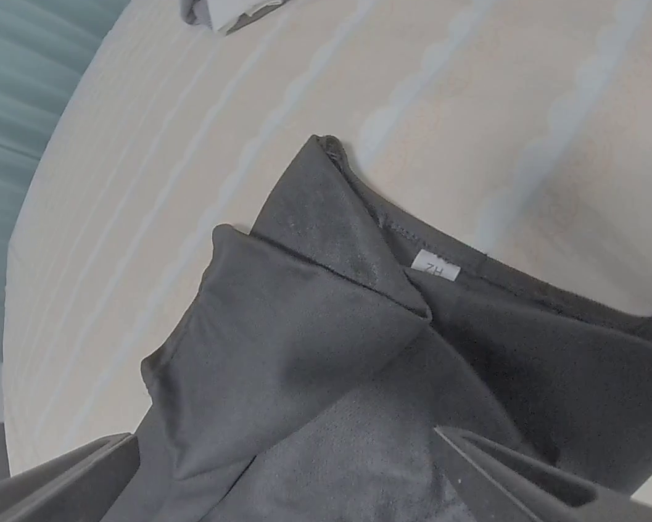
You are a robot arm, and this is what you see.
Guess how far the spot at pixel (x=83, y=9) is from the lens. The distance between the lens and the spot at pixel (x=83, y=9) is 31.7 inches.
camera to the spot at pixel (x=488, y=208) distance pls The depth of the spot at pixel (x=488, y=208) is 5.2 inches.
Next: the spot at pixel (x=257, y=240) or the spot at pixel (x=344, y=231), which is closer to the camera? In the comparison between the spot at pixel (x=257, y=240) and the spot at pixel (x=344, y=231), the closer to the camera is the spot at pixel (x=344, y=231).
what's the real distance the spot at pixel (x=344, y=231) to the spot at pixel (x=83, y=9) From the spot at pixel (x=344, y=231) to the spot at pixel (x=83, y=9) it is 57.6 inches.
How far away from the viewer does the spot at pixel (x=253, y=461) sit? Along the camera's viewing axis, the spot at pixel (x=253, y=461) is 5.5 inches out.
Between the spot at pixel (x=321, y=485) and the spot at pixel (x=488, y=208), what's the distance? The real-world distance between the spot at pixel (x=321, y=485) and the spot at pixel (x=488, y=208) is approximately 5.5 inches.
